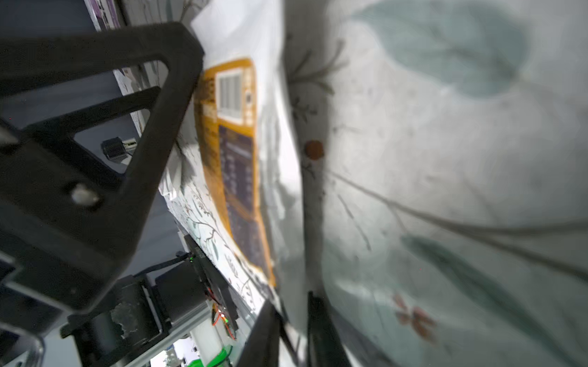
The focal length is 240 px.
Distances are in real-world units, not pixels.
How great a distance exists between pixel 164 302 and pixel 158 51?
33.2 centimetres

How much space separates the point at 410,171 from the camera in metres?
0.04

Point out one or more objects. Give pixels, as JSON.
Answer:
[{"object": "yellow-orange-label white coffee pouch", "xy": [239, 159]}]

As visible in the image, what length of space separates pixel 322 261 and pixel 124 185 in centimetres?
7.0

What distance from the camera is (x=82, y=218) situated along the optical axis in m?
0.07

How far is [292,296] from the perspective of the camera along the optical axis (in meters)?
0.08

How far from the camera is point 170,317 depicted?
0.33m

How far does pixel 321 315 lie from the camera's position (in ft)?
0.27

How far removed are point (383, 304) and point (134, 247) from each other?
0.08 meters

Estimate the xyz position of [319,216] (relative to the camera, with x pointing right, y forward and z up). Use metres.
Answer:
(0.008, 0.074, -0.009)

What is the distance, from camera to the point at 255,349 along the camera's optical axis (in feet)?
0.23

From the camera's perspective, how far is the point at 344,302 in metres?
0.08

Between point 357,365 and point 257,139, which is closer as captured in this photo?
point 257,139

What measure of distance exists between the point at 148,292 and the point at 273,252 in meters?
0.33

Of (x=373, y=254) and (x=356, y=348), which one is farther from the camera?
(x=356, y=348)

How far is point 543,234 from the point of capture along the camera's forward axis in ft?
0.11

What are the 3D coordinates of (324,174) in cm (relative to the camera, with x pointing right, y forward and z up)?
(0.8, 6.5, 0.2)

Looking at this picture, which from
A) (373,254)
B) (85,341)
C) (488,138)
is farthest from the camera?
(85,341)
